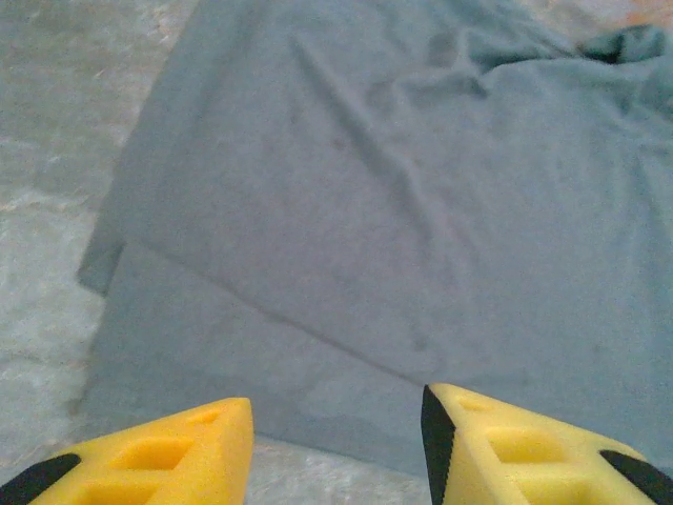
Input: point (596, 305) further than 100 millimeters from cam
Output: yes
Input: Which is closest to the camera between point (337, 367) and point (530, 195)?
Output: point (337, 367)
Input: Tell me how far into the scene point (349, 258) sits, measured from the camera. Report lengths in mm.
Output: approx. 267 millimeters
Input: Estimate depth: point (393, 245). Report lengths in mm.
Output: approx. 284 millimeters
